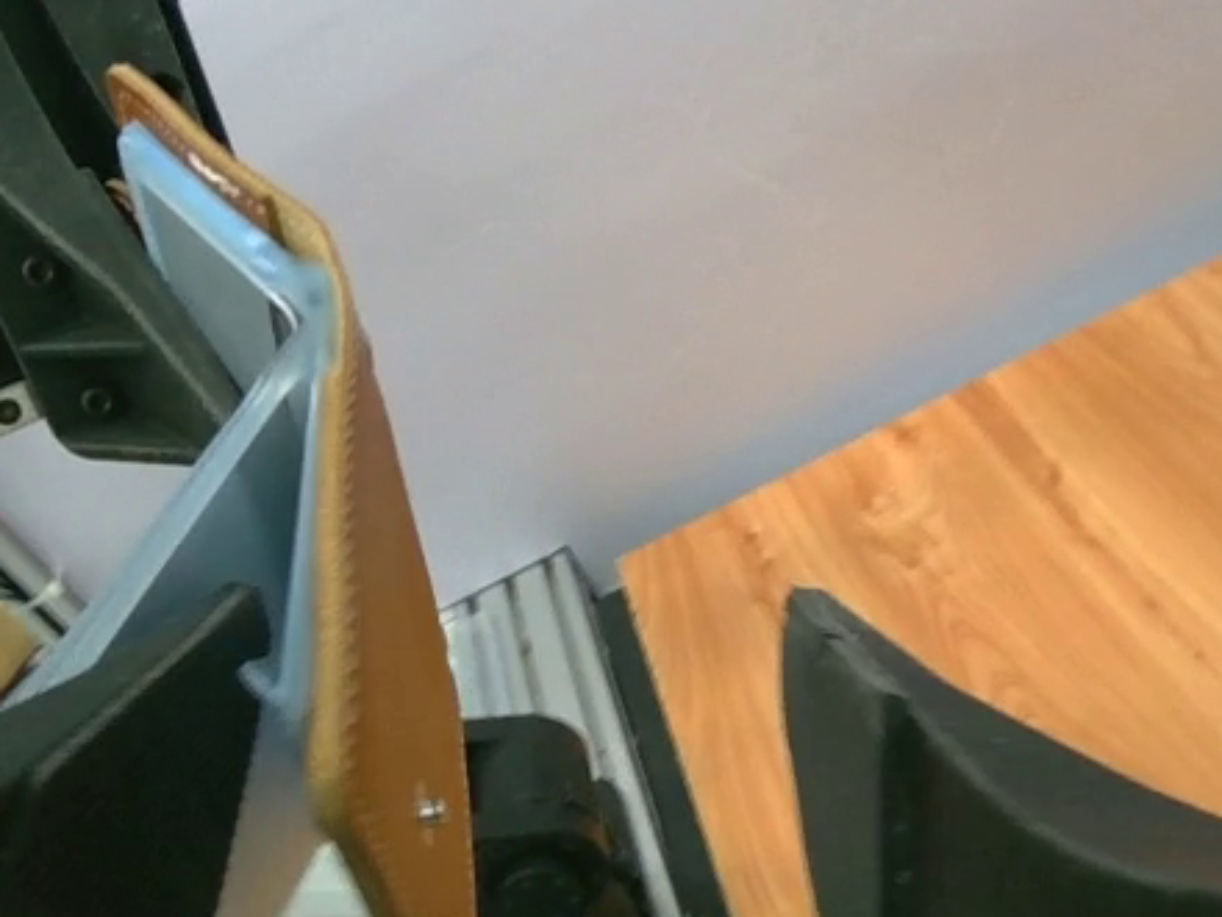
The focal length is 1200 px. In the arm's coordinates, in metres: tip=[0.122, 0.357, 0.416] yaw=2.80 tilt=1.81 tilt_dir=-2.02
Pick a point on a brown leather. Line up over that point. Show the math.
Brown leather: pixel (381, 743)
Where the gripper would land: below the picture
Gap right in the picture ≈ -0.012 m
Gap up in the picture ≈ -0.024 m, after correcting for the viewing angle (in raw pixels, the point is above the landing spot)
Picture right, in the arm's axes = (cos(yaw), sin(yaw)) = (cos(2.80), sin(2.80)) = (-0.942, 0.335)
Picture up, in the arm's axes = (-sin(yaw), cos(yaw)) = (-0.335, -0.942)
Move = gap right × picture right + gap up × picture up = -0.012 × (-0.942, 0.335) + (-0.024) × (-0.335, -0.942) = (0.019, 0.019) m
Target = tip + move = (0.122, 0.357) + (0.019, 0.019) = (0.141, 0.376) m
Length of the move = √(0.019² + 0.019²) = 0.027 m
Lined up before moving (within 0.02 m)? 0.027 ≥ 0.02, so no
